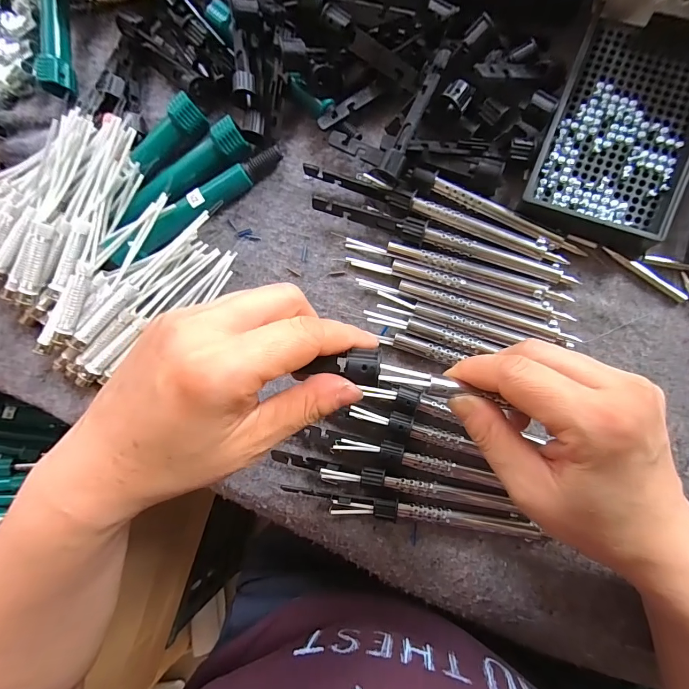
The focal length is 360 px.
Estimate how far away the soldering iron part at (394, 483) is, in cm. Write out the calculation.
Endpoints: (276, 461), (517, 508)
Real size ≈ 17.2 cm
Apparent size = √((517 - 276)² + (508 - 461)²) = 246 px
Depth = focal length × real size / apparent size = 360 × 17.2 / 246 = 25.2 cm
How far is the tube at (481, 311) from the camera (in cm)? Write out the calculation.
Endpoints: (360, 279), (580, 342)
Real size ≈ 16.0 cm
Apparent size = √((580 - 360)² + (342 - 279)²) = 229 px
Depth = focal length × real size / apparent size = 360 × 16.0 / 229 = 25.2 cm
